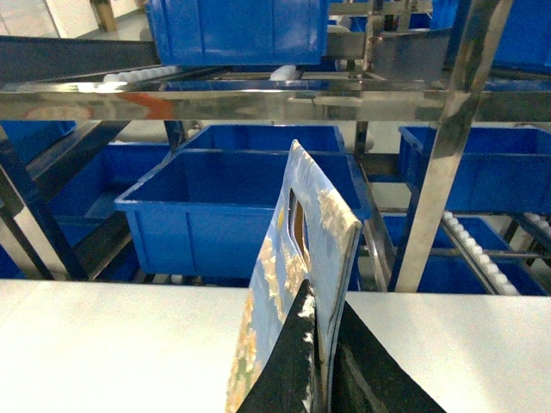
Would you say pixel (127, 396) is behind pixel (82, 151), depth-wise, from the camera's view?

Nope.

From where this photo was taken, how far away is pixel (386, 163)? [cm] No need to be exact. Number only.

127

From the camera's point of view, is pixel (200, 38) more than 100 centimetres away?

Nope.

